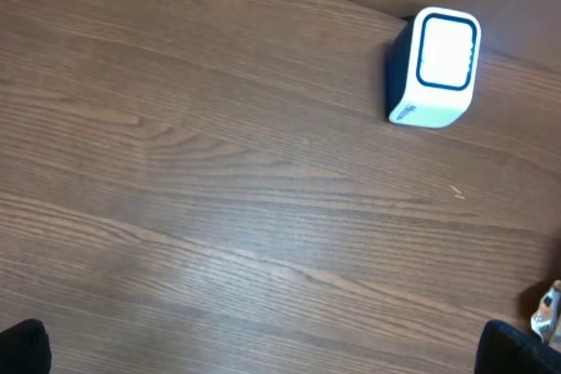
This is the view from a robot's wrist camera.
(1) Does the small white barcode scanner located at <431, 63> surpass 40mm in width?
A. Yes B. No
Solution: A
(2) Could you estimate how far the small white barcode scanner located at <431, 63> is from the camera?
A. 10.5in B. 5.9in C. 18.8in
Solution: C
